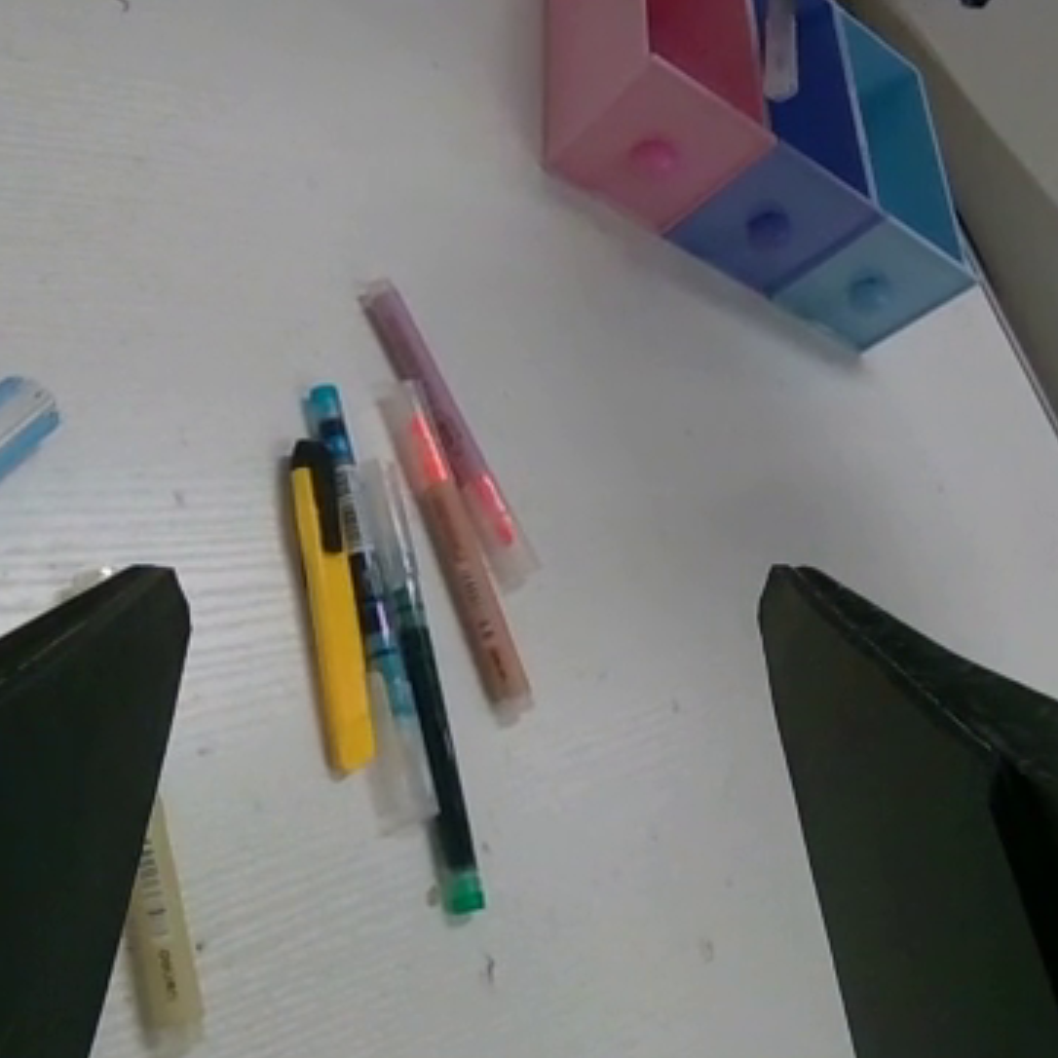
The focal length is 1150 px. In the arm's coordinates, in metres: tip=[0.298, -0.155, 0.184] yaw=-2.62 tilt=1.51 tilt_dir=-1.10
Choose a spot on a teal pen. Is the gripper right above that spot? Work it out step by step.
Teal pen: pixel (404, 796)
Spot straight below the gripper: (54, 879)
Offset right in the picture ≈ 0.094 m
Offset up in the picture ≈ 0.037 m
Picture right, in the arm's axes = (cos(yaw), sin(yaw)) = (cos(-2.62), sin(-2.62)) = (-0.867, -0.498)
Picture up, in the arm's axes = (-sin(yaw), cos(yaw)) = (0.498, -0.867)
Move = offset right × picture right + offset up × picture up = 0.094 × (-0.867, -0.498) + 0.037 × (0.498, -0.867) = (-0.063, -0.079) m
Goal = tip + move = (0.298, -0.155) + (-0.063, -0.079) = (0.235, -0.234) m
Length of the move = √((-0.063)² + (-0.079)²) = 0.101 m
Lined up (within 0.02 m)? 0.101 ≥ 0.02, so no
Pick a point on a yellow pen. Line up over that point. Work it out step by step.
Yellow pen: pixel (314, 474)
Spot straight below the gripper: (54, 879)
Offset right in the picture ≈ 0.050 m
Offset up in the picture ≈ 0.127 m
Picture right, in the arm's axes = (cos(yaw), sin(yaw)) = (cos(-2.62), sin(-2.62)) = (-0.867, -0.498)
Picture up, in the arm's axes = (-sin(yaw), cos(yaw)) = (0.498, -0.867)
Move = offset right × picture right + offset up × picture up = 0.050 × (-0.867, -0.498) + 0.127 × (0.498, -0.867) = (0.020, -0.135) m
Goal = tip + move = (0.298, -0.155) + (0.020, -0.135) = (0.318, -0.290) m
Length of the move = √(0.020² + (-0.135)²) = 0.136 m
Lined up already (within 0.02 m)? 0.136 ≥ 0.02, so no
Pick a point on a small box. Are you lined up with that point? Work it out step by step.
Small box: pixel (691, 112)
Spot straight below the gripper: (54, 879)
Offset right in the picture ≈ 0.178 m
Offset up in the picture ≈ 0.329 m
Picture right, in the arm's axes = (cos(yaw), sin(yaw)) = (cos(-2.62), sin(-2.62)) = (-0.867, -0.498)
Picture up, in the arm's axes = (-sin(yaw), cos(yaw)) = (0.498, -0.867)
Move = offset right × picture right + offset up × picture up = 0.178 × (-0.867, -0.498) + 0.329 × (0.498, -0.867) = (0.010, -0.374) m
Goal = tip + move = (0.298, -0.155) + (0.010, -0.374) = (0.308, -0.529) m
Length of the move = √(0.010² + (-0.374)²) = 0.374 m
Lined up (within 0.02 m)? 0.374 ≥ 0.02, so no
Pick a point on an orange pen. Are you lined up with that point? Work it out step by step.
Orange pen: pixel (425, 463)
Spot straight below the gripper: (54, 879)
Offset right in the picture ≈ 0.091 m
Offset up in the picture ≈ 0.148 m
Picture right, in the arm's axes = (cos(yaw), sin(yaw)) = (cos(-2.62), sin(-2.62)) = (-0.867, -0.498)
Picture up, in the arm's axes = (-sin(yaw), cos(yaw)) = (0.498, -0.867)
Move = offset right × picture right + offset up × picture up = 0.091 × (-0.867, -0.498) + 0.148 × (0.498, -0.867) = (-0.005, -0.174) m
Goal = tip + move = (0.298, -0.155) + (-0.005, -0.174) = (0.293, -0.329) m
Length of the move = √((-0.005)² + (-0.174)²) = 0.174 m
Lined up (within 0.02 m)? 0.174 ≥ 0.02, so no
